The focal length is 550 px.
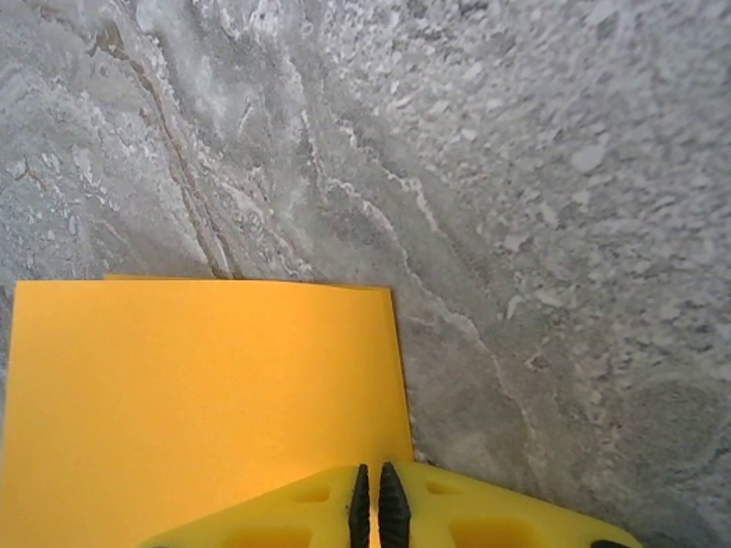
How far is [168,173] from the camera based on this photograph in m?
0.115

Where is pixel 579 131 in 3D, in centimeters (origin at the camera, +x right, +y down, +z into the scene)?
(2.4, -1.6, 6.2)

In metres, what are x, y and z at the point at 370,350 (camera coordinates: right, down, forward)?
(0.001, 0.012, 0.087)

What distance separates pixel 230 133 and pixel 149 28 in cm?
3.0

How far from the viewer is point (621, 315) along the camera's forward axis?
63 millimetres

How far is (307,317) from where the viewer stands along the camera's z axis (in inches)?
3.73

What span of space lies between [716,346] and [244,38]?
0.270ft

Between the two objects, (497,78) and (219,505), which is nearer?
(497,78)

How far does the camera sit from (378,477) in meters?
0.092

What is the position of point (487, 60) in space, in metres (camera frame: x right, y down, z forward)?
(0.015, -0.026, 0.066)

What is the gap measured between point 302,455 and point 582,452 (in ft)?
0.166

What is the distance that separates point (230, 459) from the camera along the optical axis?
10.8cm

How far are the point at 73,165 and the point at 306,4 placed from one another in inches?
3.52

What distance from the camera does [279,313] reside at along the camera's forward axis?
9.9cm

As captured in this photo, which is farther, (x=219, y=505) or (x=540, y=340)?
(x=219, y=505)

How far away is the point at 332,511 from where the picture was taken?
72mm

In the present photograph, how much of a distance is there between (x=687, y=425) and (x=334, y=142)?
6.1 cm

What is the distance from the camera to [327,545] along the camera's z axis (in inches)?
2.53

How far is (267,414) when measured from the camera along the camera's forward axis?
10.3cm

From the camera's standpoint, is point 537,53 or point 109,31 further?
point 109,31
